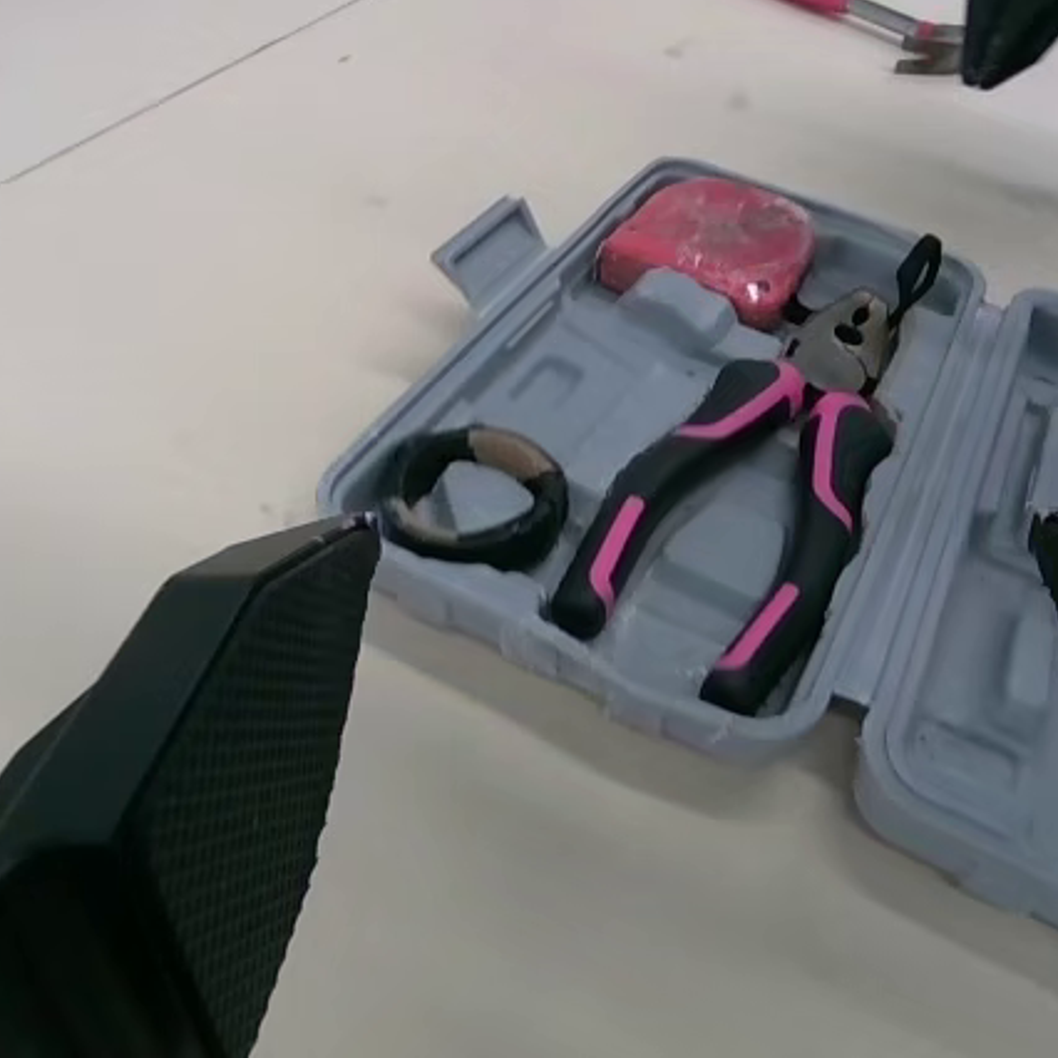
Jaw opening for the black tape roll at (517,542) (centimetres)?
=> 4.3 cm
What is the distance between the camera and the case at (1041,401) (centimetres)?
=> 28.4 cm
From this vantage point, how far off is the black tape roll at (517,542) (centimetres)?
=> 22.1 cm
